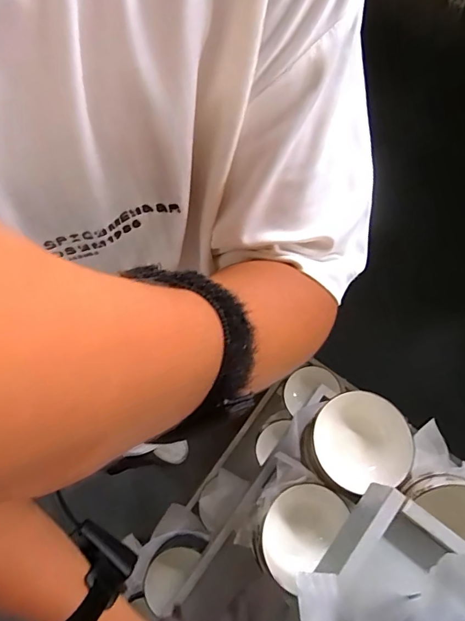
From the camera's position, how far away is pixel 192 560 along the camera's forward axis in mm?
984

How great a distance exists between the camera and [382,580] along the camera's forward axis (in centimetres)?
46.4

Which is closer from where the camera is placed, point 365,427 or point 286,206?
point 286,206

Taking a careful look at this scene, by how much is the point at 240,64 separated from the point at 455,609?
41.3 cm

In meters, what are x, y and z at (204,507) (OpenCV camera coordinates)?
(-0.073, 0.515, 1.116)

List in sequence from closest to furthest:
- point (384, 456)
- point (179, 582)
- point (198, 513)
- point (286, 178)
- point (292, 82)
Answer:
point (292, 82)
point (286, 178)
point (384, 456)
point (179, 582)
point (198, 513)

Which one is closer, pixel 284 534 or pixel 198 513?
pixel 284 534

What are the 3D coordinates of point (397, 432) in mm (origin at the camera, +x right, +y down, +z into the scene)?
(261, 193, 685)

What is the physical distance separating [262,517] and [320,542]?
0.356 ft

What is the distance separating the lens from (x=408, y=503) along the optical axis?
0.481m

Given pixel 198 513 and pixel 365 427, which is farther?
pixel 198 513

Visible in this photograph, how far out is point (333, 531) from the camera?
67.4cm

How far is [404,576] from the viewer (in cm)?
46.9

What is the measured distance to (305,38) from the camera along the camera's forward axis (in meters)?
0.195

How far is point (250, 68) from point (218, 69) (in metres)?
0.014

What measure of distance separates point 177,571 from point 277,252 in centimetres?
96.0

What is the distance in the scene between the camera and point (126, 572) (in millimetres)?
420

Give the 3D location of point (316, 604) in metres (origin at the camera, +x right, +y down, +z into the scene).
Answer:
(0.072, 0.253, 0.367)

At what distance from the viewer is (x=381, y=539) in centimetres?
48.5

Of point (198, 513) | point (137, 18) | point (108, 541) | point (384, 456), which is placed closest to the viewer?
point (137, 18)

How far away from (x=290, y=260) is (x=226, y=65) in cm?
10.4

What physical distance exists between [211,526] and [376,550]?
29.67 inches

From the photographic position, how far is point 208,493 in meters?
1.157
